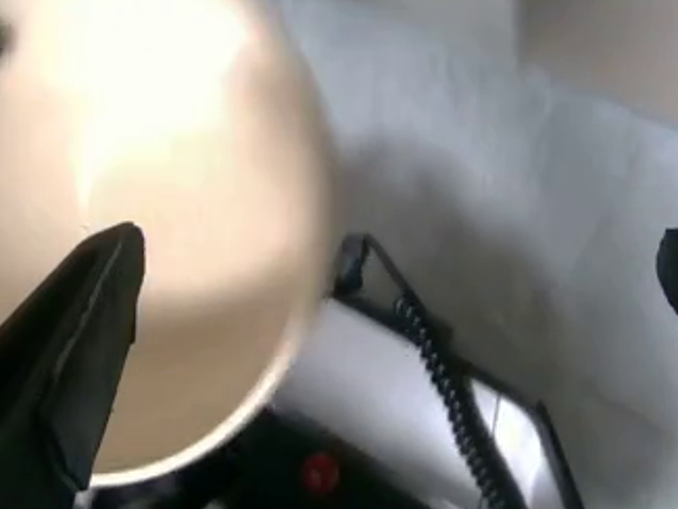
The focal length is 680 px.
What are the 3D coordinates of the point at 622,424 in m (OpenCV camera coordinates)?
(0.274, 0.164, 0.646)

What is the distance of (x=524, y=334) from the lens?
685mm

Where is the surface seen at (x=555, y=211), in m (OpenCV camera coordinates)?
(0.219, -0.043, 0.680)

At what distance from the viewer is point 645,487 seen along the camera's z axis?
0.634 metres

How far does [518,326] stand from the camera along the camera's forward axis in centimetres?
68.7

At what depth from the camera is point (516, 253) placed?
691 millimetres

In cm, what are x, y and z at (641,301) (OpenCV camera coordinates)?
(29.2, 4.6, 64.7)

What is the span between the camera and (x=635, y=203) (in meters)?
0.651

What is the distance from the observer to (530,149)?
0.692 meters

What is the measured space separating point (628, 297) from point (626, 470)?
16.6 cm

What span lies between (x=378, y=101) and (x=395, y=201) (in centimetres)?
11.2

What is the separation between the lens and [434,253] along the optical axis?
2.365 ft

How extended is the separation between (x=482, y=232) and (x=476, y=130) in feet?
0.354

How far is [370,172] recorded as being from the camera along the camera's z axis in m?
0.749

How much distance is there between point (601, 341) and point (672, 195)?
15.4cm

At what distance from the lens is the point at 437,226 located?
721mm

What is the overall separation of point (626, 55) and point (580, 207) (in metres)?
0.172
